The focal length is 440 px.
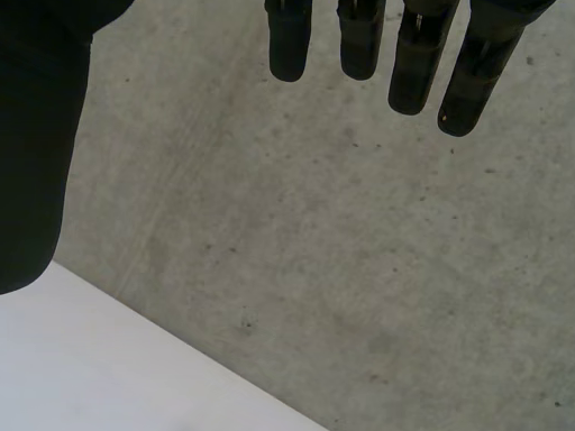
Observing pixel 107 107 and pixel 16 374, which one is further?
pixel 107 107

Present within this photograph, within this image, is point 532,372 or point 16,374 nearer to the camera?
point 16,374

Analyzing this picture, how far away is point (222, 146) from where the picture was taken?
67.1 centimetres

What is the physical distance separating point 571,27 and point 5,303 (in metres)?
0.816

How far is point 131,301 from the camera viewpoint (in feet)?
2.301

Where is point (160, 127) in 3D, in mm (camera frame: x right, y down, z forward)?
(-197, -136, 684)

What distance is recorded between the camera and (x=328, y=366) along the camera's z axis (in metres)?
0.661

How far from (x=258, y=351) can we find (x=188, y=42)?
1.591 feet

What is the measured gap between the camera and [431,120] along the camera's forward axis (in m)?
0.628

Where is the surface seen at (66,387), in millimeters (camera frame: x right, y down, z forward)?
(-236, 184, 455)

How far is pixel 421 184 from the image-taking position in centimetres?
63.2

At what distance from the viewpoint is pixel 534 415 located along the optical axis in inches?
24.42

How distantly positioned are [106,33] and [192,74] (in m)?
0.158

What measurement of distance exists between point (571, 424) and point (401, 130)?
47.4 centimetres

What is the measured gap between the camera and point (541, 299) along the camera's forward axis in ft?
2.013

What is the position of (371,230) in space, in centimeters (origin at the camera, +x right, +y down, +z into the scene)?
(12.0, 2.2, 64.5)

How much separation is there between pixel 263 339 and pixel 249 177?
0.814 feet

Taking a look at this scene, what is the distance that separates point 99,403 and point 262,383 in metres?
0.278

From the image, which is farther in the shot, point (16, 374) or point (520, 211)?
point (520, 211)

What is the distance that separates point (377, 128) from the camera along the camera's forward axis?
639 mm

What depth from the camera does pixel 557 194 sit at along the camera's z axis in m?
0.607
